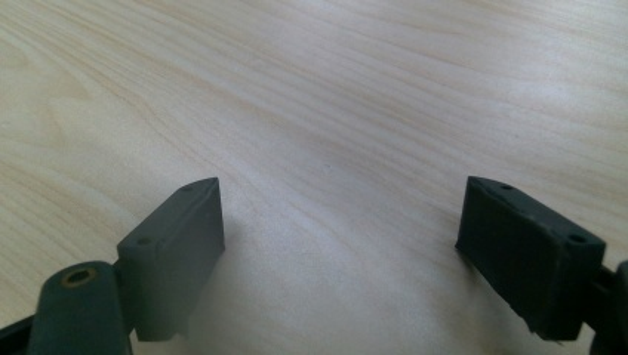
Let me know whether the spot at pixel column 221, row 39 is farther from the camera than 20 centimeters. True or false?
false
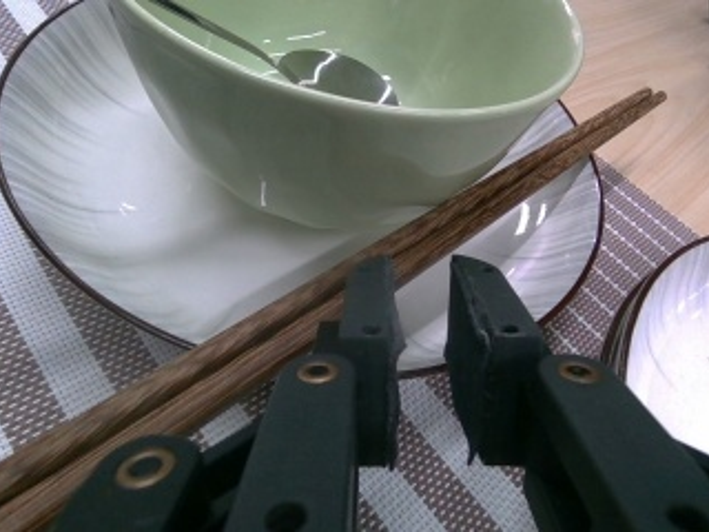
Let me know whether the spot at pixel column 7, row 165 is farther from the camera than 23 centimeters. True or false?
false
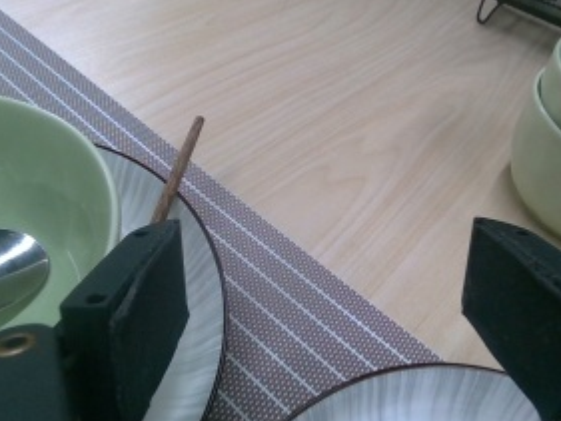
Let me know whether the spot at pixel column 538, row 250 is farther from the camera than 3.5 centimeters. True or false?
true
